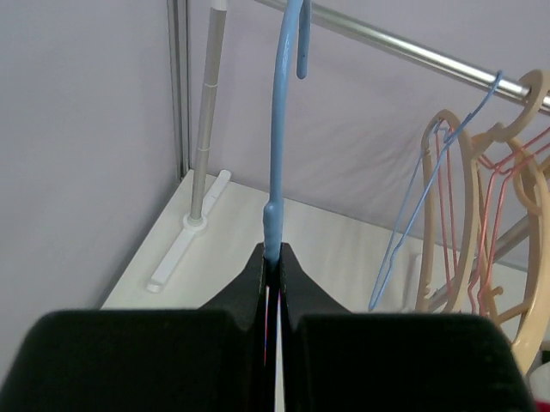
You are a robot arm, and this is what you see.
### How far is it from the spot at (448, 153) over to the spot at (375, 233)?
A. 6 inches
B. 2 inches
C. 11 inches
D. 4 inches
C

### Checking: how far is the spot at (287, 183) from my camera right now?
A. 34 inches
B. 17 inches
A

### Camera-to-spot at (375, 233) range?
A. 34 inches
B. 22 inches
A

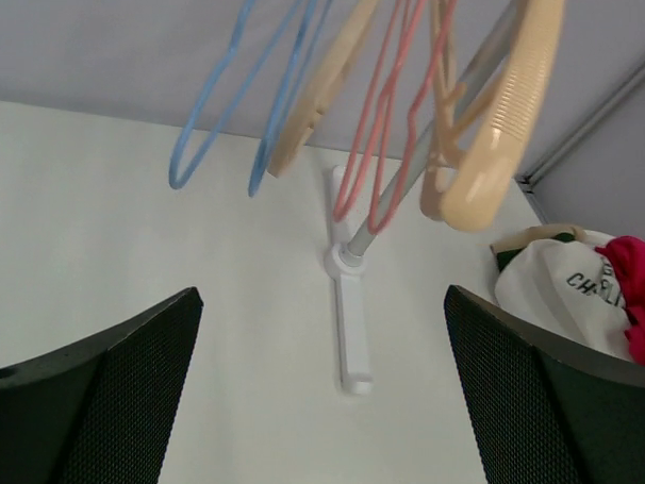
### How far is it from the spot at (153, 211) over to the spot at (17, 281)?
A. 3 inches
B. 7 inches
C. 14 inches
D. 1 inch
B

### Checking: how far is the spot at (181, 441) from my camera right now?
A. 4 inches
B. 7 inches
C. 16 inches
C

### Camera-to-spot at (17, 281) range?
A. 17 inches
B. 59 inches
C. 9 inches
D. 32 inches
A

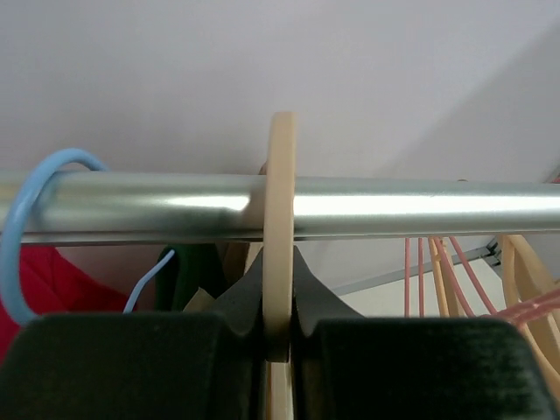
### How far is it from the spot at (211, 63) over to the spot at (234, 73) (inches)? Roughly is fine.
1 inch.

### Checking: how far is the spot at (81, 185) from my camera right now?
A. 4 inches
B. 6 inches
A

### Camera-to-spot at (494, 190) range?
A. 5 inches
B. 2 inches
A

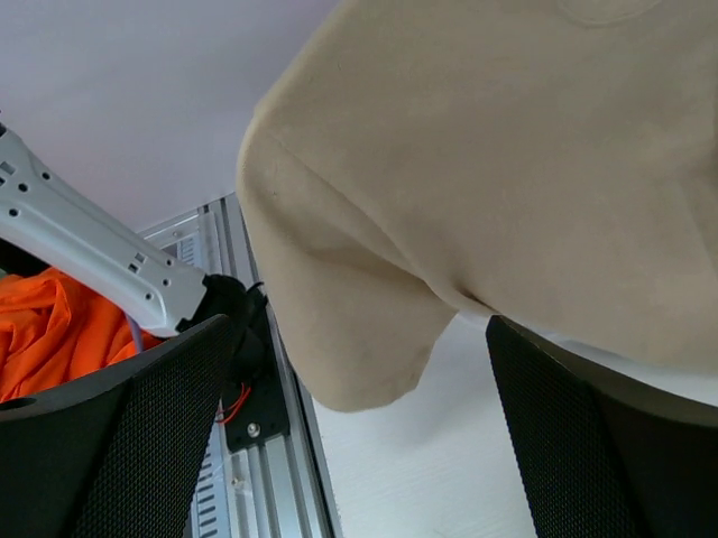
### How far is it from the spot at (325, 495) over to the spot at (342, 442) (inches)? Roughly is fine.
2 inches.

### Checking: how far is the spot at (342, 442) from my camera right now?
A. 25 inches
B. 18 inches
B

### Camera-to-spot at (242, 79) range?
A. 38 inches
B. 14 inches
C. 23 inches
C

